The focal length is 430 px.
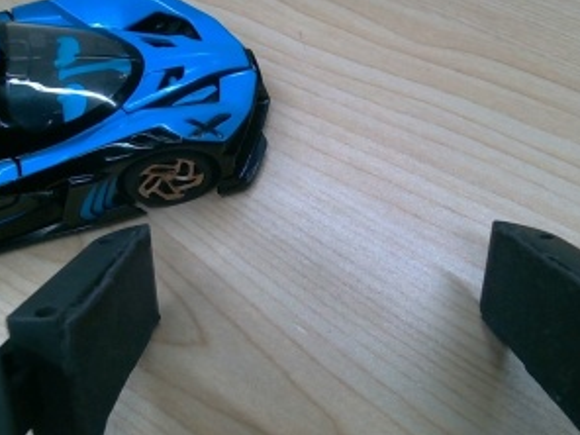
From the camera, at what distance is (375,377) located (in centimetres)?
9.6

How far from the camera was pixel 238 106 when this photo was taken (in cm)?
11.2

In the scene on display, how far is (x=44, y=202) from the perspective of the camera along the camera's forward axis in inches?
3.93

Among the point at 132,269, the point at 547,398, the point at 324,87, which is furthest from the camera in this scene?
the point at 324,87

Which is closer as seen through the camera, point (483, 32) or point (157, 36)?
point (157, 36)

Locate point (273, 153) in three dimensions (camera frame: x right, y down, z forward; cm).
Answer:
(-0.5, -1.9, 12.5)

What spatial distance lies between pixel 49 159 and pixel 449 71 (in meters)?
0.122

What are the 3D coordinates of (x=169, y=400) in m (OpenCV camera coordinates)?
(-0.027, 0.040, 0.093)

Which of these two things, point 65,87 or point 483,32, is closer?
point 65,87

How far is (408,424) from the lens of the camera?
92 millimetres

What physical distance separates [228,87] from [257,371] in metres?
0.073

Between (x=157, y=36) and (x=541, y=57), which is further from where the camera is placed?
(x=541, y=57)

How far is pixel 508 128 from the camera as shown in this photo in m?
0.130

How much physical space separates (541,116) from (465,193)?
0.132 feet

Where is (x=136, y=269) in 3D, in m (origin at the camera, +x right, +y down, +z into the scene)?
(-0.027, 0.009, 0.075)

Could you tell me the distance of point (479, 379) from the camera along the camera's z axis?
0.096m

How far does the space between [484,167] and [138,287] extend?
0.327 feet

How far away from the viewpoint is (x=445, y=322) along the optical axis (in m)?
0.102

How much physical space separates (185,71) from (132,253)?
0.060m

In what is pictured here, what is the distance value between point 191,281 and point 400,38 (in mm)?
110

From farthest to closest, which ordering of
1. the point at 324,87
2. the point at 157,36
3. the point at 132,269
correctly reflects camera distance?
1. the point at 324,87
2. the point at 157,36
3. the point at 132,269

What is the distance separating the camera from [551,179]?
4.79 inches

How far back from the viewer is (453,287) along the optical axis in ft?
0.349
